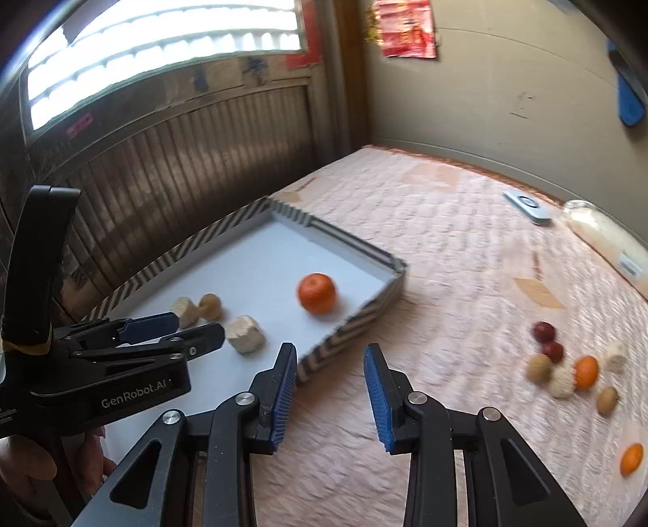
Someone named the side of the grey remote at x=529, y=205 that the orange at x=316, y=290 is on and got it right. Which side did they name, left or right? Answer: left
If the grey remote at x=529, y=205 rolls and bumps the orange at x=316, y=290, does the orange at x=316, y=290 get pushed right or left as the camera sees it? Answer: left
